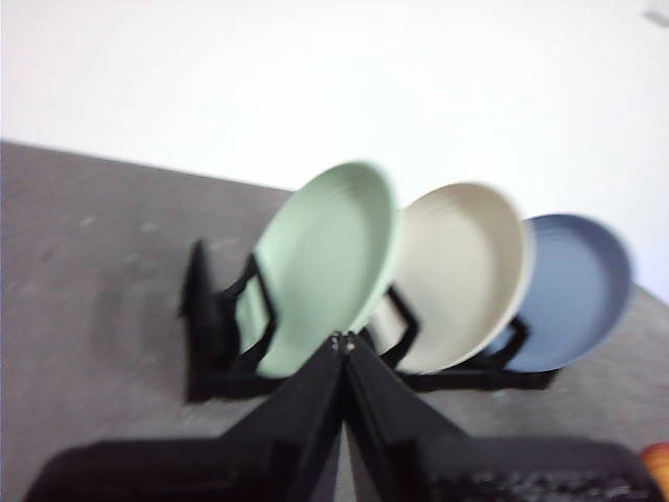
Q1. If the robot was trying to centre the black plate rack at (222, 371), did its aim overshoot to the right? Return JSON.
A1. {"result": "yes"}

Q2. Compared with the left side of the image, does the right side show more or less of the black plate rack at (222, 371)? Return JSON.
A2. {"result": "less"}

